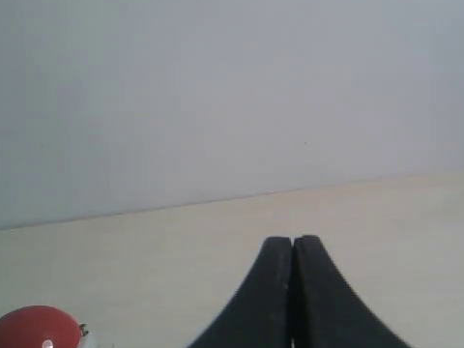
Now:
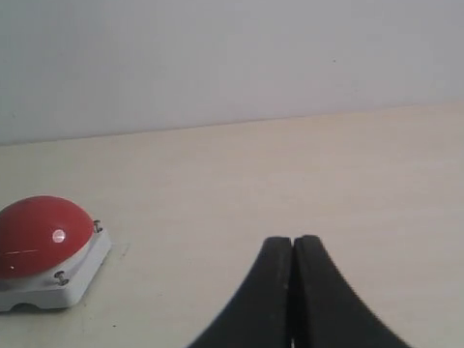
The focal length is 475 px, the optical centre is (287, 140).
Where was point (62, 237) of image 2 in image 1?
[51, 347]
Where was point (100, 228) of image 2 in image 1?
[85, 331]
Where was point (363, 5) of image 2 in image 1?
[330, 94]
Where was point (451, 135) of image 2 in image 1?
[415, 214]
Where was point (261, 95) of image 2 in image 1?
[237, 175]
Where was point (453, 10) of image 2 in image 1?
[412, 96]
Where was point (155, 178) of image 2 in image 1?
[136, 266]
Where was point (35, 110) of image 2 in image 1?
[17, 197]
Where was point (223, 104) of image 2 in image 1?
[201, 185]
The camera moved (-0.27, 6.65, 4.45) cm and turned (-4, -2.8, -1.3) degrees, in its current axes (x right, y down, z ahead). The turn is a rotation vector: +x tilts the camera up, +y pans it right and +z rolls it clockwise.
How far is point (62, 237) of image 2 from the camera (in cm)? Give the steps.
Same point in image 1: (51, 347)
Lens distortion: small
Without the rotation = (51, 347) rotated by (4, 2.8, 1.3) degrees = (81, 300)
Shift in y = 300 - 237 = 63 px
Pixels from centre = 300 - 140 = 160 px
Depth = (focal length · move down - pixels from centre · move ahead) / shift = (475 · 6.65 - 160 · 4.45) / 63 = (3158.75 - 712) / 63 = 2446.75 / 63 = 38.8 cm
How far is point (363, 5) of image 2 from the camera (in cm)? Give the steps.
Same point in image 1: (330, 94)
Lens distortion: small
Without the rotation = (330, 94) rotated by (4, 2.8, 1.3) degrees = (355, 61)
Shift in y = 61 - 5 = 56 px
Pixels from centre = 61 - 140 = -79 px
Depth = (focal length · move down - pixels from centre · move ahead) / shift = (475 · 6.65 - (-79) · 4.45) / 56 = (3158.75 - (-351.55)) / 56 = 3510.3 / 56 = 62.7 cm
